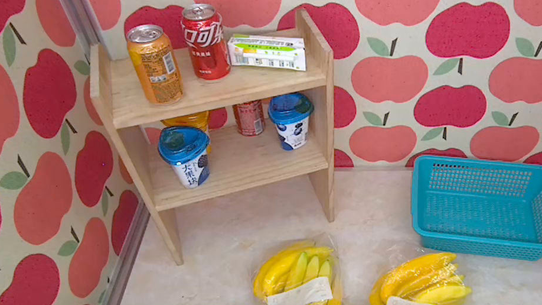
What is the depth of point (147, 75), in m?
0.682
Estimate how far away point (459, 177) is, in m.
1.140
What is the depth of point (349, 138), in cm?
119.5
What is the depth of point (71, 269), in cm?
89.2
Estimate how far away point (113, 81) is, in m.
0.786
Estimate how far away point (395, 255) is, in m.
0.979
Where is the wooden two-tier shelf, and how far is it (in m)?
(202, 111), 0.748 m
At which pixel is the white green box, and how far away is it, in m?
(283, 52), 0.777 m
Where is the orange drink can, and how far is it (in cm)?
(153, 55), 65.9 cm
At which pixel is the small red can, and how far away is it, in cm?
(250, 115), 95.1 cm
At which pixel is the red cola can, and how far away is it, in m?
(202, 27), 0.703 m
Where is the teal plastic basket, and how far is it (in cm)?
(510, 211), 130.1 cm
